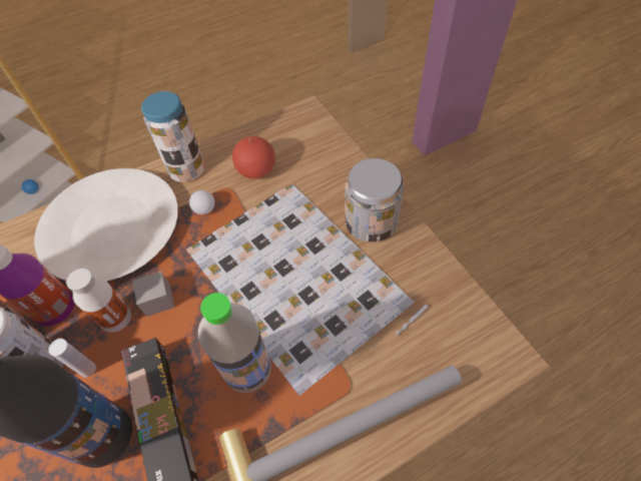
The block @ [153, 294]: how much farther than the point at [185, 463]? Use cm. Digits only.
Answer: 12.1
For this image, is the point at [71, 68] less than 100 centimetres away from the camera? (Y/N)
Answer: N.
Distance of the jar @ [173, 135] from camera < 100 centimetres? (Y/N)
Answer: Y.
am i right that the point at [452, 135] is further from camera than the plate @ [106, 223]
(Y/N)
Answer: Y.
distance the plate @ [106, 223] and the block @ [153, 294]
Use cm. Digits only.
Answer: 19.7
